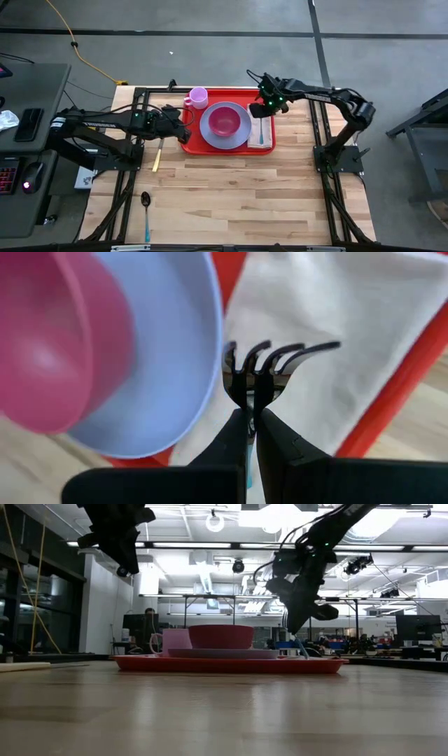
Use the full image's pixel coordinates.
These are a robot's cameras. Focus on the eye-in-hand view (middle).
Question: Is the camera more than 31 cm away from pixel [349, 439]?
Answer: No.

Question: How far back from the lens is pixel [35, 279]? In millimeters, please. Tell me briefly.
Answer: Pixel [35, 279] is at a depth of 176 mm.

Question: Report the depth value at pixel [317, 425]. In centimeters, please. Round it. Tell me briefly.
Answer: From the lens, pixel [317, 425] is about 17 cm away.

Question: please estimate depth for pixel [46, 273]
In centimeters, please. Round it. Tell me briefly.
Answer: Seen from the camera, pixel [46, 273] lies at a depth of 17 cm.

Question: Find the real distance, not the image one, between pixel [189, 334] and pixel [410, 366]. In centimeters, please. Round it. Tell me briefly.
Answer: Between pixel [189, 334] and pixel [410, 366], the distance is 16 cm.

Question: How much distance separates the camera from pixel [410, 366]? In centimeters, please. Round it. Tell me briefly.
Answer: In this image, the depth of pixel [410, 366] is roughly 14 cm.

